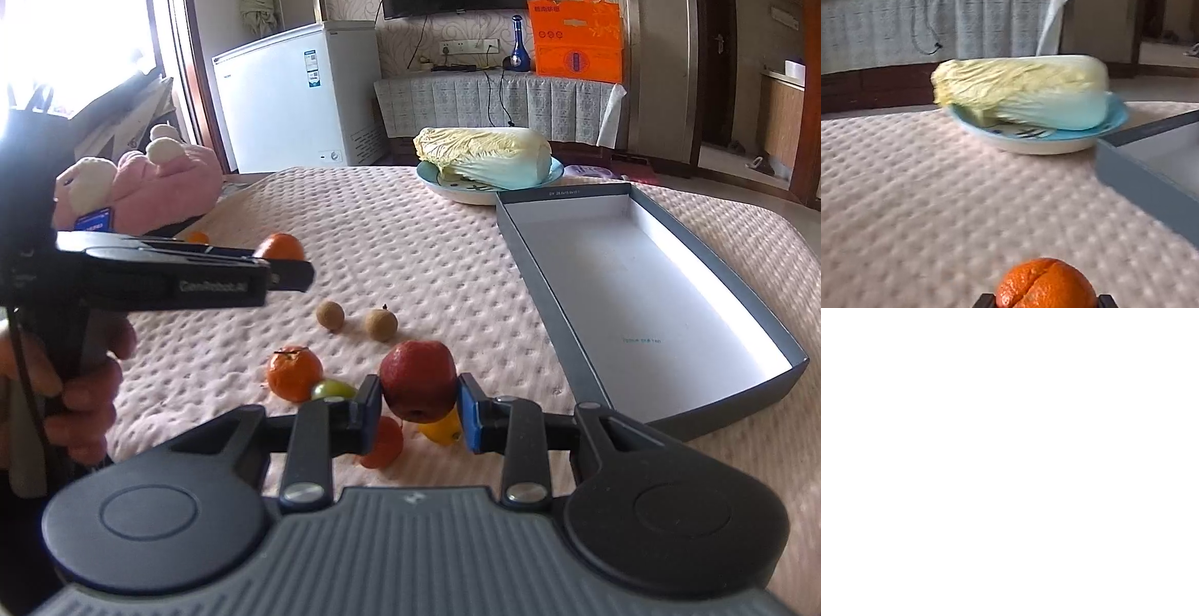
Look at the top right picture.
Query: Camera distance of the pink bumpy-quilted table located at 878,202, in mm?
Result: 360 mm.
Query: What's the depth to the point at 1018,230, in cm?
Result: 32.8 cm.
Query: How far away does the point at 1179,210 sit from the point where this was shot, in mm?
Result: 313 mm.
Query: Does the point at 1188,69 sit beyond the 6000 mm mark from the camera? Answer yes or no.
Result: No.
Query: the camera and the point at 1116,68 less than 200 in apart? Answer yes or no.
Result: Yes.
